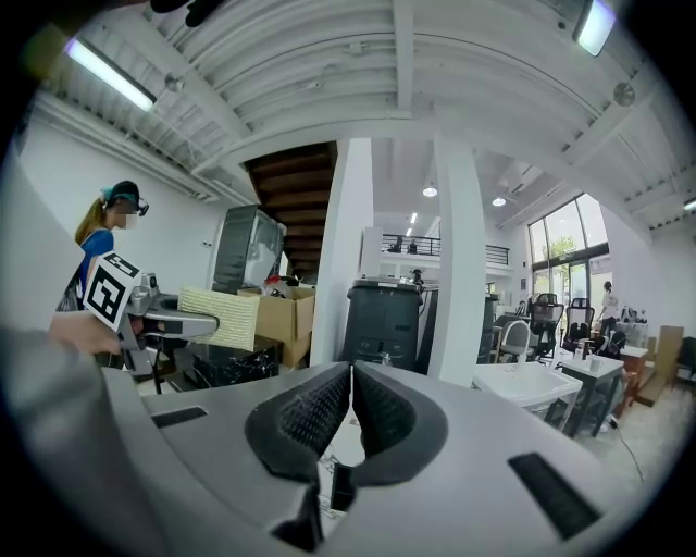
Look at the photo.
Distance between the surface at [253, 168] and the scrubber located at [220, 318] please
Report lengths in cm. 263.1 centimetres
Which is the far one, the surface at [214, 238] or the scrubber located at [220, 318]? the surface at [214, 238]
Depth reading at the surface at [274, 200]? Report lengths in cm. 230.4 centimetres
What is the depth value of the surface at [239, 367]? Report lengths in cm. 64.9 centimetres
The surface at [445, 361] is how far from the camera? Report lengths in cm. 80.5 centimetres
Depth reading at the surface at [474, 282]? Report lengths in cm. 81.5 centimetres
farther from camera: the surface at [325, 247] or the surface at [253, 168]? the surface at [253, 168]
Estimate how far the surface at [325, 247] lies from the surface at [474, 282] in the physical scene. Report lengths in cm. 103.8 centimetres
